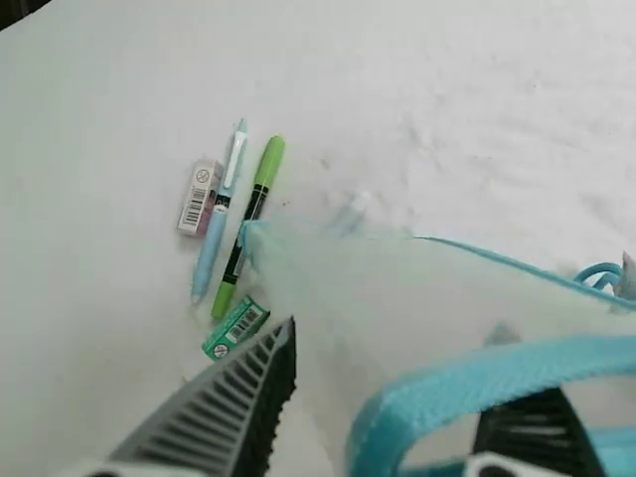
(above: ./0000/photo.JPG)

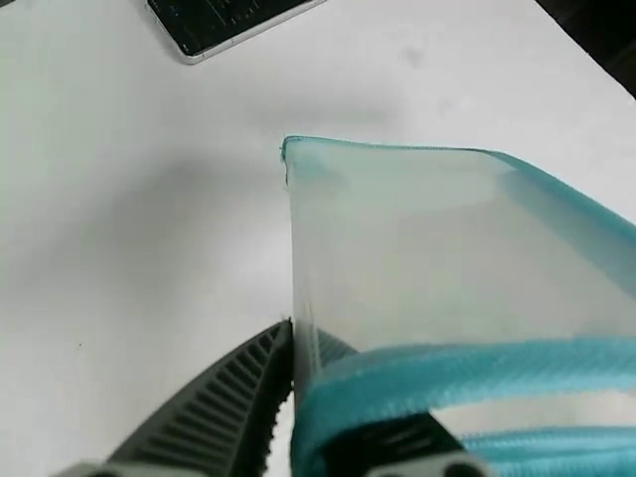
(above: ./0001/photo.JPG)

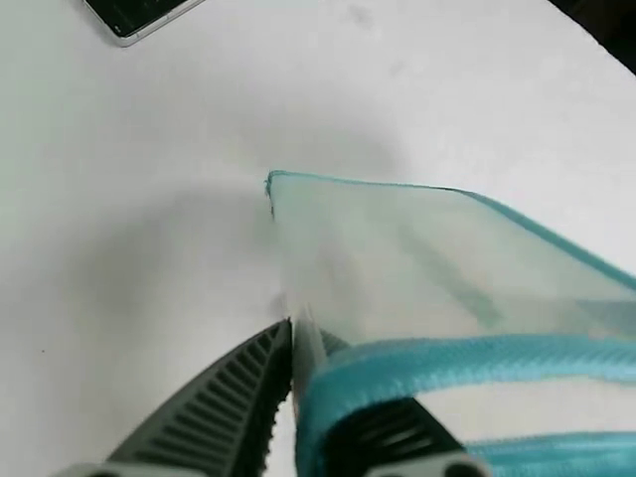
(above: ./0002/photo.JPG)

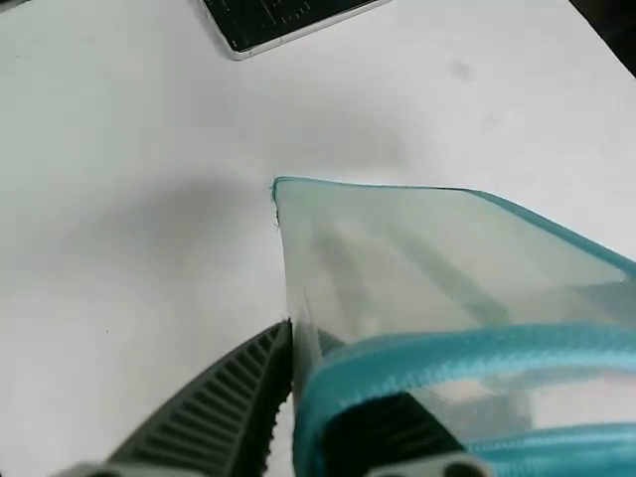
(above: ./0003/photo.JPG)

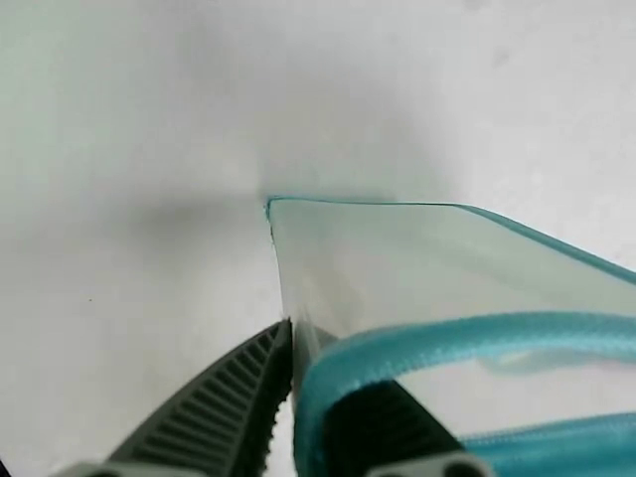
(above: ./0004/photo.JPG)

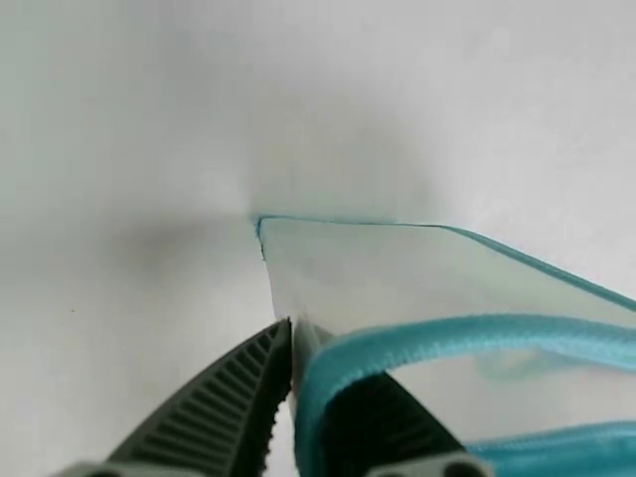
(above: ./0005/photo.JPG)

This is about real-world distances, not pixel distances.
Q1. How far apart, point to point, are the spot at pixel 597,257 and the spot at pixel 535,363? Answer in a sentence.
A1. Going straight from the spot at pixel 597,257 to the spot at pixel 535,363 covers 9.8 cm.

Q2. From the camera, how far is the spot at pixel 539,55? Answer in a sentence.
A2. The spot at pixel 539,55 is at a depth of 35.9 cm.

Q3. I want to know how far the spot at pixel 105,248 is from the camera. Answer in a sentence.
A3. The distance from the camera to the spot at pixel 105,248 is 29.9 cm.

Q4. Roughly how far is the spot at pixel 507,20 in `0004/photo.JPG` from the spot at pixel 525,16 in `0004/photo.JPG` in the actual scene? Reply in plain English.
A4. Straight-line distance, the spot at pixel 507,20 in `0004/photo.JPG` to the spot at pixel 525,16 in `0004/photo.JPG`: 1.6 cm.

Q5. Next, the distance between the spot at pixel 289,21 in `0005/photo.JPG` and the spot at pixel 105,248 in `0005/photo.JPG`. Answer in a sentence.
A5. As the crow flies, the spot at pixel 289,21 in `0005/photo.JPG` to the spot at pixel 105,248 in `0005/photo.JPG` is 21.3 cm.

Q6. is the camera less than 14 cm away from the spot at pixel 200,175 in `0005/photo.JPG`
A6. no

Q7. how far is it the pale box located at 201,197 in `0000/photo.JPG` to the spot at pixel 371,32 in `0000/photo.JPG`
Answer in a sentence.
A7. Going straight from the pale box located at 201,197 in `0000/photo.JPG` to the spot at pixel 371,32 in `0000/photo.JPG` covers 18.1 cm.

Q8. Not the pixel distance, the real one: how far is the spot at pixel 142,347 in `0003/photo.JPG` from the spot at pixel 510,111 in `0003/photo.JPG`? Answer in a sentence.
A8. A string stretched from the spot at pixel 142,347 in `0003/photo.JPG` to the spot at pixel 510,111 in `0003/photo.JPG` would measure 35.4 cm.

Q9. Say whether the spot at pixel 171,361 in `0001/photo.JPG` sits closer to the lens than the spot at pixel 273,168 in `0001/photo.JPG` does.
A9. yes

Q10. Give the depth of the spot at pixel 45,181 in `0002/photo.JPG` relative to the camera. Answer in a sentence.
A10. The range from the camera to the spot at pixel 45,181 in `0002/photo.JPG` is 32.6 cm.

